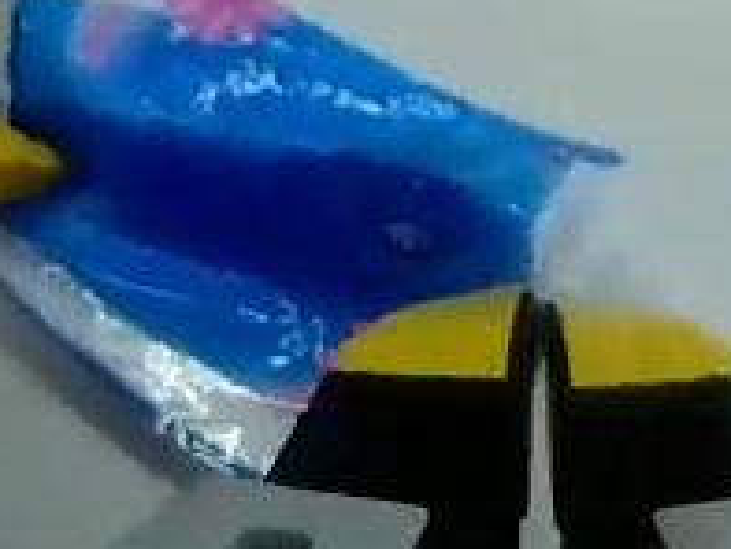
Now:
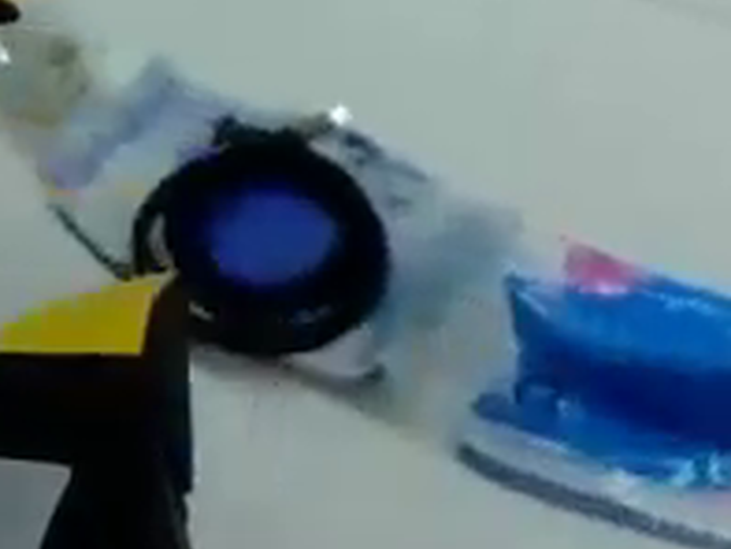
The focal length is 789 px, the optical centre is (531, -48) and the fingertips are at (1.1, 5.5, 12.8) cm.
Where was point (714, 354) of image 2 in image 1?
[293, 132]
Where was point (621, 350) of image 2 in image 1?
[151, 116]
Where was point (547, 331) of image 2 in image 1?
[59, 76]
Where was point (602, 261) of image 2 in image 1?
out of view
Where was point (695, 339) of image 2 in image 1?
[279, 115]
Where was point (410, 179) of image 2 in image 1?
out of view
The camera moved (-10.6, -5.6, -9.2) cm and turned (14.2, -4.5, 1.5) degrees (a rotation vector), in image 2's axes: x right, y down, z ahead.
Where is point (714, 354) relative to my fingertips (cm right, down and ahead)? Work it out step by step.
Same point in image 1: (293, 132)
Lens distortion: too large to triangulate
Estimated depth ≈ 23.7 cm
Right of the camera ≈ 6.2 cm
Down from the camera ≈ 13.6 cm
From the fingertips = (right, down, depth) - fingertips = (6.2, 13.6, 23.7) - (1.1, 5.5, 12.8) = (5.1, 8.1, 10.9) cm
Would the fingertips close on that exact spot? no
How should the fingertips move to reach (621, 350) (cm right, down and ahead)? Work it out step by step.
Same point in image 1: (151, 116)
Lens distortion: too large to triangulate
Estimated depth ≈ 24.0 cm
Right of the camera ≈ 3.0 cm
Down from the camera ≈ 13.4 cm
From the fingertips = (right, down, depth) - fingertips = (3.0, 13.4, 24.0) - (1.1, 5.5, 12.8) = (1.9, 7.9, 11.2) cm
Would the fingertips close on that exact spot? no
